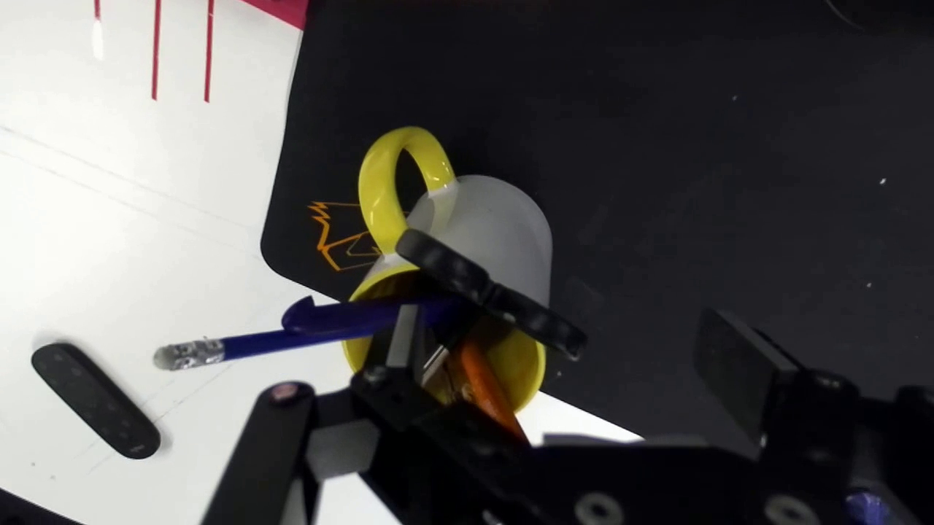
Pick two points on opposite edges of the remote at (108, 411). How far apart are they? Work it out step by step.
Real size ≈ 11.7 cm
Edges: (43, 346), (151, 454)
Apparent size = sqrt((151 - 43)^2 + (454 - 346)^2) = 153 px
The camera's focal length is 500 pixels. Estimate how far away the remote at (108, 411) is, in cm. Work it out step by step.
Depth = focal length * real size / apparent size = 500 * 11.7 / 153 = 38.2 cm
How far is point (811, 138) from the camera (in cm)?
22.6
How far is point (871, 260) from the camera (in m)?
0.247
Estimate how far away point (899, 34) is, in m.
0.204
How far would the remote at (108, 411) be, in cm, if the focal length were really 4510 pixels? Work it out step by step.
Depth = focal length * real size / apparent size = 4510 * 11.7 / 153 = 344.9 cm
